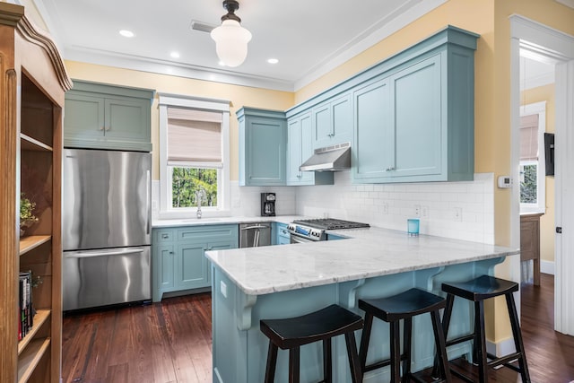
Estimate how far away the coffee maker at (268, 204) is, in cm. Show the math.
Opposite edges: (267, 192), (267, 216)
Actual size ≈ 37.3 cm
Size in the image = 216 - 192 = 24 px
Focal length ≈ 320 px
Distance = focal length · actual size / size in the image = 320 · 37.3 / 24 = 497.3 cm
